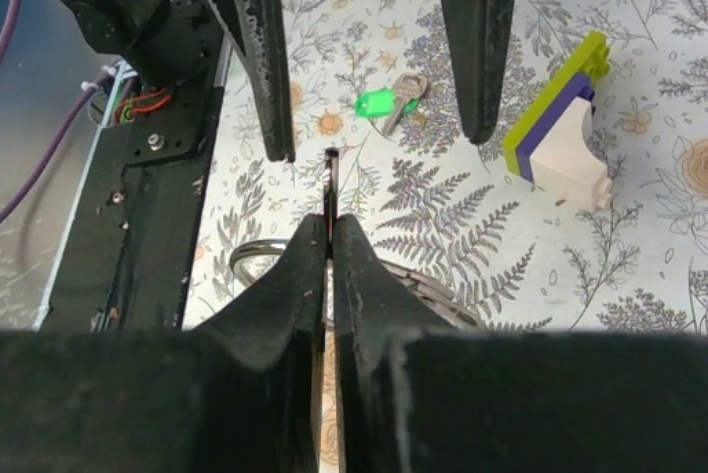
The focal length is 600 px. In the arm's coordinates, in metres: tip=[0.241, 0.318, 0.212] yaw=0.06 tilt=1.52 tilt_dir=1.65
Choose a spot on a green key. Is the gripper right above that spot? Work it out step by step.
Green key: at (378, 101)
Spot straight below the gripper: (476, 411)
Offset right in the picture: about -0.040 m
Offset up in the picture: about 0.217 m
Picture right, in the arm's axes = (cos(yaw), sin(yaw)) = (cos(0.06), sin(0.06)) = (0.998, 0.060)
Picture up, in the arm's axes = (-sin(yaw), cos(yaw)) = (-0.060, 0.998)
Move = offset right * picture right + offset up * picture up = -0.040 * (0.998, 0.060) + 0.217 * (-0.060, 0.998) = (-0.053, 0.214) m
Goal = tip + move = (0.241, 0.318) + (-0.053, 0.214) = (0.188, 0.532) m
Length of the move = sqrt((-0.053)^2 + 0.214^2) = 0.220 m
Lined up (within 0.02 m)? 0.220 >= 0.02, so no
